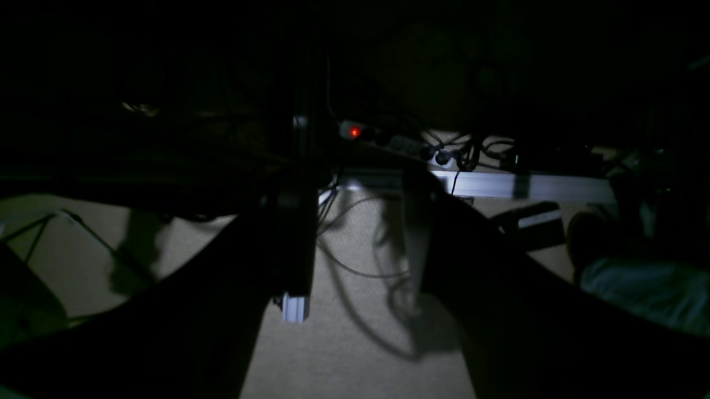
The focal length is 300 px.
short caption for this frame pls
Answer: Dim workspace with gripper in silhouette
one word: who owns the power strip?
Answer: Unknown
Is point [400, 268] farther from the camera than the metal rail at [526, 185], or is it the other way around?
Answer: point [400, 268]
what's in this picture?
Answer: A very dark wrist-camera view with two black gripper fingers over a pale surface, a metal rail running across, some tangled cables and a power strip with a glowing red light.
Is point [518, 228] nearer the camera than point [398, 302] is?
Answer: yep
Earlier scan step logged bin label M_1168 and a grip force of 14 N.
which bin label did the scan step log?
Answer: M_1168
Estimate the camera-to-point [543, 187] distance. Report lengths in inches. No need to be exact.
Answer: 25 in
